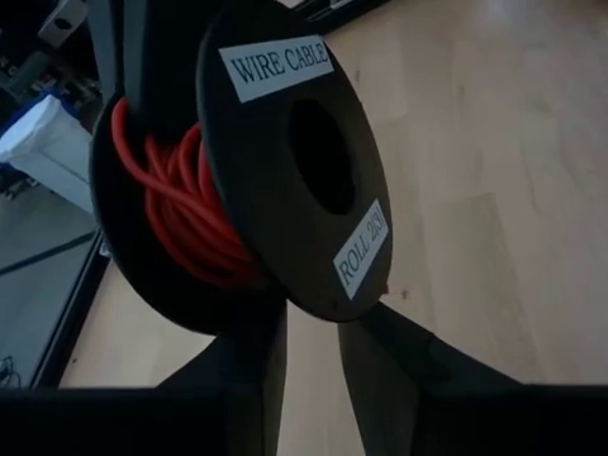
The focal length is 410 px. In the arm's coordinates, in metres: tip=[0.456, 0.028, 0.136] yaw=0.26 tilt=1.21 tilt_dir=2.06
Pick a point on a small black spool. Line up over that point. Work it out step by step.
Small black spool: pixel (298, 198)
Spot straight below the gripper: (315, 303)
Error right in the picture ≈ 0.017 m (measured in the arm's xy plane; from this camera angle, the point appears left of the landing spot)
Error up in the picture ≈ -0.007 m (measured in the arm's xy plane; from this camera angle, the point appears above the landing spot)
Picture right, in the arm's axes = (cos(yaw), sin(yaw)) = (cos(0.26), sin(0.26)) = (0.966, 0.257)
Picture up, in the arm's axes = (-sin(yaw), cos(yaw)) = (-0.257, 0.966)
Move = error right × picture right + error up × picture up = 0.017 × (0.966, 0.257) + (-0.007) × (-0.257, 0.966) = (0.018, -0.002) m
Target = tip + move = (0.456, 0.028) + (0.018, -0.002) = (0.474, 0.026) m
Distance to move = √(0.018² + (-0.002)²) = 0.018 m
Already lined up (within 0.02 m)? 0.018 < 0.02, so yes
